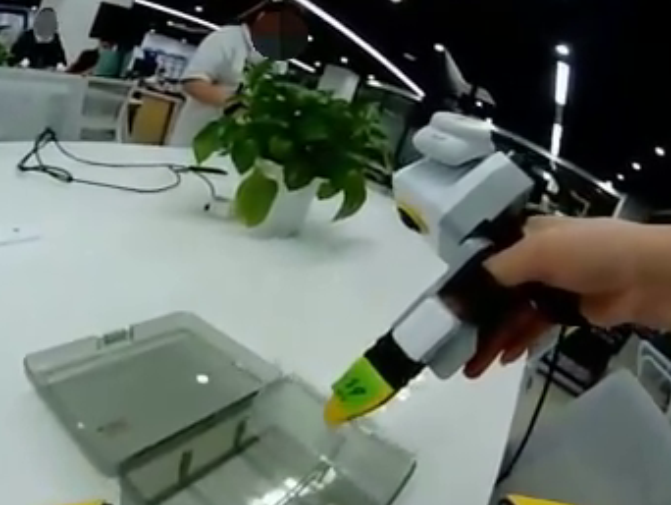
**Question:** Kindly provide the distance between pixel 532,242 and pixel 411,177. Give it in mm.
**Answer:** 81

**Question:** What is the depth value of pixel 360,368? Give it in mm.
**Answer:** 217

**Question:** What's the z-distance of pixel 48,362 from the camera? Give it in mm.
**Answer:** 223

